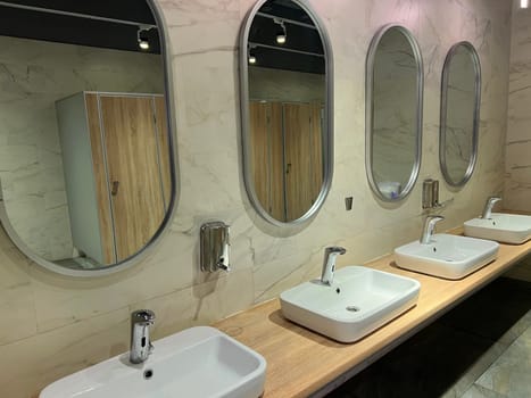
**Question:** distance camera the silver mirror frame at (370,113)
I need it in feet. No need to be exact. Format: JSON
**Answer:** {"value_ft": 8}

**Question:** I'm trying to tell which is farther from the camera, the oval mirror at (392,114) or the chrome faucet spout at (141,336). Format: JSON
**Answer:** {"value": "oval mirror"}

**Question:** Find which of the white ceramic basin at (350,303) and pixel (527,124) lies farther from the camera. Format: JSON
**Answer:** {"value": "pixel (527,124)"}

**Question:** How much distance separates the camera from the wall-mounted soap dispenser at (215,247)? I need it in feet. No need to be exact. Format: JSON
**Answer:** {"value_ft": 6}

**Question:** Find the distance between pixel (362,217) and the camera. I need it in feet. No need to be exact. Format: JSON
**Answer:** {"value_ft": 8}

